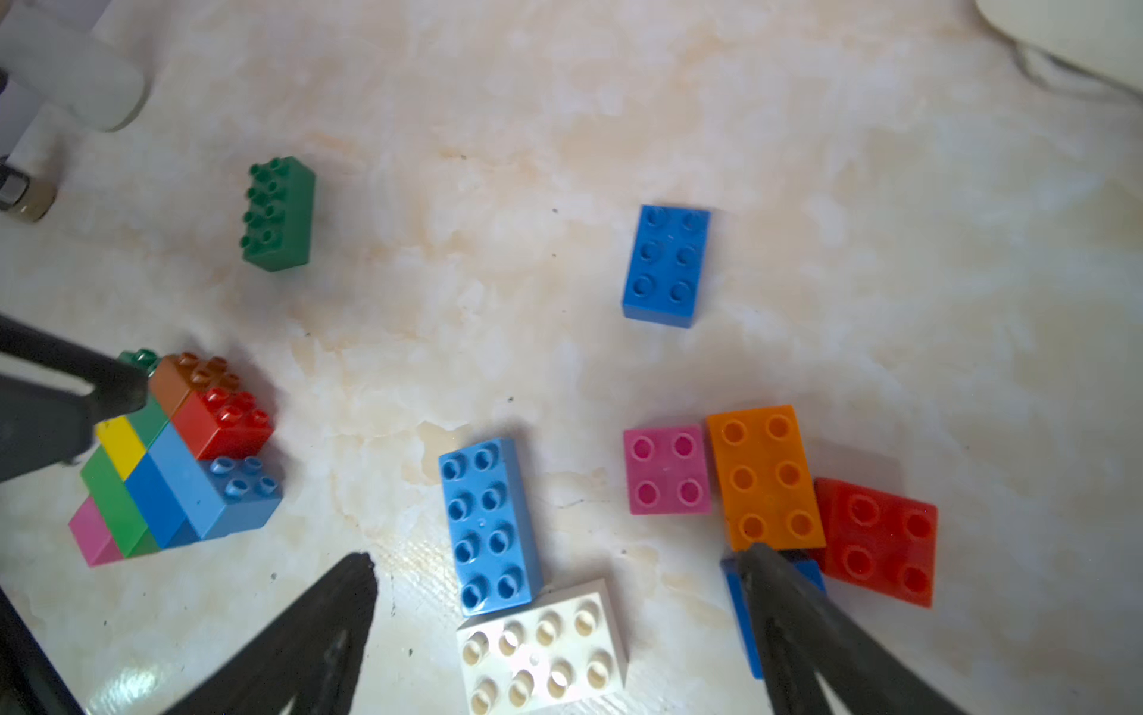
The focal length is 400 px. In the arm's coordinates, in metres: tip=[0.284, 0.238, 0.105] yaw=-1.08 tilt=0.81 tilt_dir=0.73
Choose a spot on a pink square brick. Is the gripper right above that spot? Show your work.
Pink square brick: at (664, 455)
Where the gripper would land: (611, 532)
Error right in the image ≈ 0.025 m
Error up in the image ≈ 0.031 m
Image right, in the arm's axes = (cos(yaw), sin(yaw)) = (cos(-1.08), sin(-1.08)) = (0.471, -0.882)
Image up, in the arm's axes = (-sin(yaw), cos(yaw)) = (0.882, 0.471)
Move = error right × image right + error up × image up = 0.025 × (0.471, -0.882) + 0.031 × (0.882, 0.471) = (0.039, -0.007) m
New position = tip + move = (0.284, 0.238) + (0.039, -0.007) = (0.323, 0.231) m
Length of the move = √(0.039² + (-0.007)²) = 0.040 m
Lined up (within 0.02 m)? 0.040 ≥ 0.02, so no
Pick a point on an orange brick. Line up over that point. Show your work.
Orange brick: at (756, 438)
Where the gripper would land: (611, 532)
Error right in the image ≈ 0.063 m
Error up in the image ≈ 0.037 m
Image right, in the arm's axes = (cos(yaw), sin(yaw)) = (cos(-1.08), sin(-1.08)) = (0.471, -0.882)
Image up, in the arm's axes = (-sin(yaw), cos(yaw)) = (0.882, 0.471)
Move = error right × image right + error up × image up = 0.063 × (0.471, -0.882) + 0.037 × (0.882, 0.471) = (0.062, -0.038) m
New position = tip + move = (0.284, 0.238) + (0.062, -0.038) = (0.346, 0.200) m
Length of the move = √(0.062² + (-0.038)²) = 0.073 m
Lined up to begin with (within 0.02 m)? 0.073 ≥ 0.02, so no
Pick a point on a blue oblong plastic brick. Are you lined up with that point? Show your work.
Blue oblong plastic brick: at (486, 507)
Where the gripper would land: (611, 532)
Error right in the image ≈ -0.053 m
Error up in the image ≈ 0.010 m
Image right, in the arm's axes = (cos(yaw), sin(yaw)) = (cos(-1.08), sin(-1.08)) = (0.471, -0.882)
Image up, in the arm's axes = (-sin(yaw), cos(yaw)) = (0.882, 0.471)
Move = error right × image right + error up × image up = -0.053 × (0.471, -0.882) + 0.010 × (0.882, 0.471) = (-0.016, 0.051) m
New position = tip + move = (0.284, 0.238) + (-0.016, 0.051) = (0.268, 0.289) m
Length of the move = √((-0.016)² + 0.051²) = 0.053 m
Lined up (within 0.02 m)? 0.053 ≥ 0.02, so no
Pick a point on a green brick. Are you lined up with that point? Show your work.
Green brick: at (275, 242)
Where the gripper would land: (611, 532)
Error right in the image ≈ -0.201 m
Error up in the image ≈ 0.153 m
Image right, in the arm's axes = (cos(yaw), sin(yaw)) = (cos(-1.08), sin(-1.08)) = (0.471, -0.882)
Image up, in the arm's axes = (-sin(yaw), cos(yaw)) = (0.882, 0.471)
Move = error right × image right + error up × image up = -0.201 × (0.471, -0.882) + 0.153 × (0.882, 0.471) = (0.040, 0.249) m
New position = tip + move = (0.284, 0.238) + (0.040, 0.249) = (0.324, 0.487) m
Length of the move = √(0.040² + 0.249²) = 0.252 m
Lined up (within 0.02 m)? 0.252 ≥ 0.02, so no
